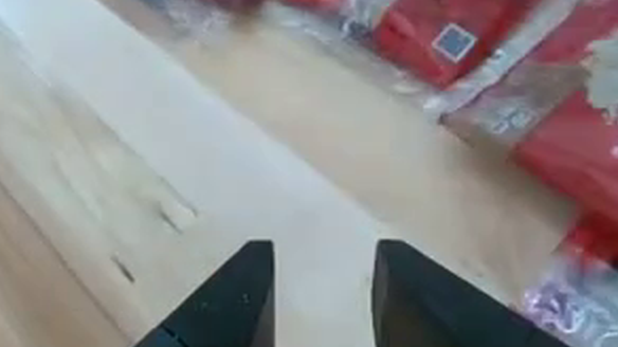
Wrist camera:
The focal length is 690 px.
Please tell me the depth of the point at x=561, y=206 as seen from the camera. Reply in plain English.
The distance between the lens and the point at x=561, y=206 is 23.9 centimeters.
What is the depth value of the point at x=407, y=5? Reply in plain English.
The depth of the point at x=407, y=5 is 27.9 centimeters.
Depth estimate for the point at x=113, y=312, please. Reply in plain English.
The point at x=113, y=312 has a depth from the camera of 26.3 centimeters.
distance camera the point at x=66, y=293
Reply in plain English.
The point at x=66, y=293 is at a depth of 27.3 centimeters.
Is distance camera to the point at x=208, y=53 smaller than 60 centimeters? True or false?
true
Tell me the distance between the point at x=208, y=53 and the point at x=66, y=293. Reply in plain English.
The point at x=208, y=53 and the point at x=66, y=293 are 12.3 centimeters apart.
